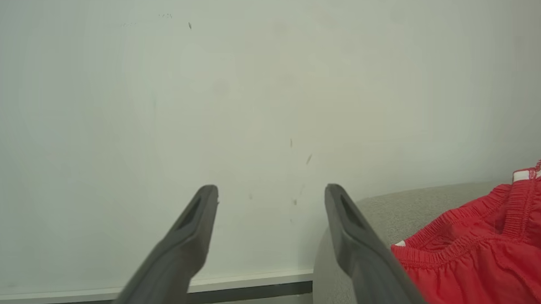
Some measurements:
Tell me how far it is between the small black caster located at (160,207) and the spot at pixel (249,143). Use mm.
no small black caster in view
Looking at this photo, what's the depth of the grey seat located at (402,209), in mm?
341 millimetres
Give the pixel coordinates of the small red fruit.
small red fruit not found
